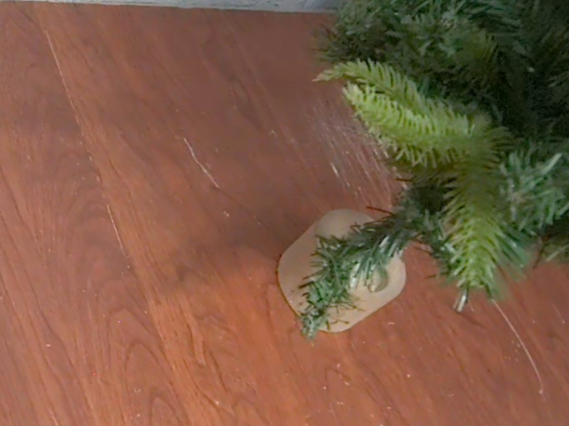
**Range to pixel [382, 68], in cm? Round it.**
30cm.

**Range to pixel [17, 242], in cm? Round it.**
35cm.

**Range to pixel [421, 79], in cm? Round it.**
33cm.

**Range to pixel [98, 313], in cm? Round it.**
36cm.

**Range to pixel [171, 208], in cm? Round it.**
44cm.

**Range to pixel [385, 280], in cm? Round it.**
44cm.

